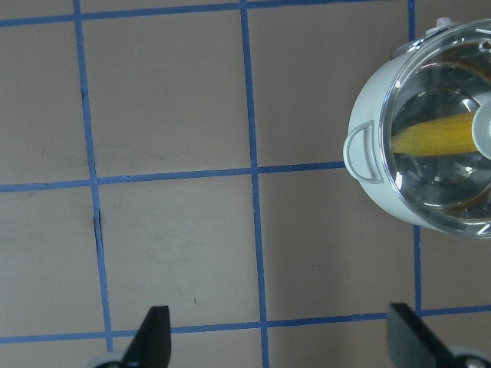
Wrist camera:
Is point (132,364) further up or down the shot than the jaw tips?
down
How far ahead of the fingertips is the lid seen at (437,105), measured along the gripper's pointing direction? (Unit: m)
0.343 m
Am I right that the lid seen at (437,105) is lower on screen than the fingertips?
nope
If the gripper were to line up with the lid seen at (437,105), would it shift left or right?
right
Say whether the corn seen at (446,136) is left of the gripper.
nope
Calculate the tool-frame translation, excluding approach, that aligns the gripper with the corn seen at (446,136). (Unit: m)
right 0.232 m and up 0.088 m
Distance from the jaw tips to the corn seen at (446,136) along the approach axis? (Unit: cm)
28.7 cm
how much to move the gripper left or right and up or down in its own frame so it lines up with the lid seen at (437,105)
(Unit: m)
right 0.250 m and up 0.132 m
